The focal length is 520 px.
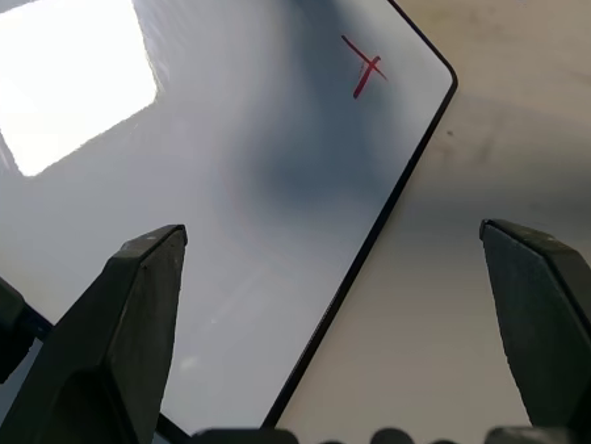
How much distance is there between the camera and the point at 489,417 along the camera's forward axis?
0.20m

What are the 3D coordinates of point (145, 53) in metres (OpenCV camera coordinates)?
(-0.067, -0.075, 0.231)

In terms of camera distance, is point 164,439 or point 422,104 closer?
point 164,439

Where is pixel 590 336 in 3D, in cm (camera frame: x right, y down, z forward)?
(4.6, 1.8, 8.1)

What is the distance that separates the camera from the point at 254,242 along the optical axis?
226mm

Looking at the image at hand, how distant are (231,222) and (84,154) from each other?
64 millimetres

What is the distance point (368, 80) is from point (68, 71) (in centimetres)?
16.8

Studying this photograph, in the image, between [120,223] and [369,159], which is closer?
[120,223]

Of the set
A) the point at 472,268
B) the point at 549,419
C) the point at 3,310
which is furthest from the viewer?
the point at 472,268

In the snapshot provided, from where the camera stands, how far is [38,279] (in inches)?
6.96

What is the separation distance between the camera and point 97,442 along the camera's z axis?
81 millimetres

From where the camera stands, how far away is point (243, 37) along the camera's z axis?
266mm

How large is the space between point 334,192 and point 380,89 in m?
0.09

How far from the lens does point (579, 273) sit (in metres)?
0.09

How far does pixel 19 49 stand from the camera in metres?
0.20

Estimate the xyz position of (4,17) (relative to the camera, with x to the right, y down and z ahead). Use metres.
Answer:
(-0.113, -0.080, 0.201)

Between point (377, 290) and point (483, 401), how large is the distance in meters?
0.07

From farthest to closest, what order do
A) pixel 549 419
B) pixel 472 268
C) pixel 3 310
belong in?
pixel 472 268 > pixel 3 310 > pixel 549 419

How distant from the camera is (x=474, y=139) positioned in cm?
31.9

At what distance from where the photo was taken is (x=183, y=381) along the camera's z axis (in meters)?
0.19

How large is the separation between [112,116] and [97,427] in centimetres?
15.7

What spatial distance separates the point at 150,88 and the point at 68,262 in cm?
8.5
